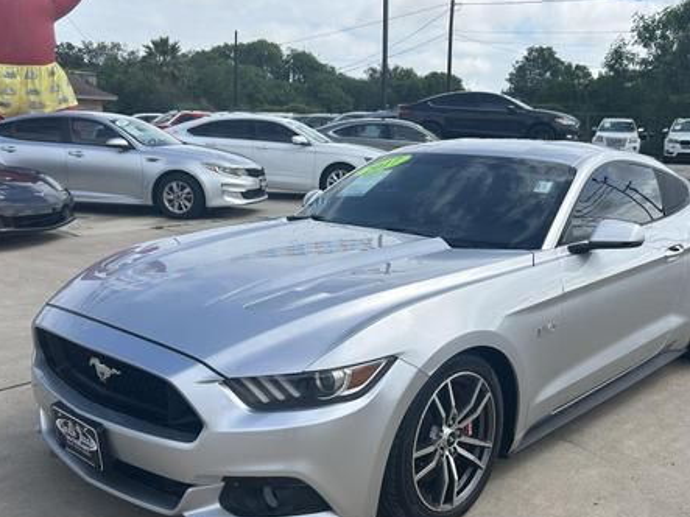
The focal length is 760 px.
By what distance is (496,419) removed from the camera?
3.03 meters

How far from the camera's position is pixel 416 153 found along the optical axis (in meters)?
4.36

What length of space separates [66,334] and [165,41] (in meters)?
71.7

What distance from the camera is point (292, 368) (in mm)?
2452

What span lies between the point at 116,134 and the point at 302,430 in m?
9.22

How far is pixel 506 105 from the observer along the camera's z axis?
64.8 ft

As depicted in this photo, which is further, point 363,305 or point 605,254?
point 605,254

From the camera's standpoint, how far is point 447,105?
20.4 meters

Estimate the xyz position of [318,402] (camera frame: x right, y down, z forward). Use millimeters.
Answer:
(-86, 468, 2466)

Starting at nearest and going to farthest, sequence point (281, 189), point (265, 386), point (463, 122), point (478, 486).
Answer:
point (265, 386) < point (478, 486) < point (281, 189) < point (463, 122)

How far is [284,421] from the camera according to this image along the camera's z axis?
2413 mm

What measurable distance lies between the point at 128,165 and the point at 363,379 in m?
8.94

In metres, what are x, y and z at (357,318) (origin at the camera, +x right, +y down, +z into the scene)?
(0.04, 0.21, 2.63)

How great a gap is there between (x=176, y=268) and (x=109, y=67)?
77.4m

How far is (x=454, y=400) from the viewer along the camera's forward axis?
2.85 metres

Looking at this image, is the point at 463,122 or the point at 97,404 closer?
the point at 97,404

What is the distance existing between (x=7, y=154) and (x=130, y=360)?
363 inches

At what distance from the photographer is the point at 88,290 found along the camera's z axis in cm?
314

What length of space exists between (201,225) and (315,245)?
6.96 metres

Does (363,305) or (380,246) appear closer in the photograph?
(363,305)

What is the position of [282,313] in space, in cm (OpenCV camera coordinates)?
(-22, 19, 266)

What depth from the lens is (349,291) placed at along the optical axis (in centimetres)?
281

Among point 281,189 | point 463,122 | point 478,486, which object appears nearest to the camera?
point 478,486
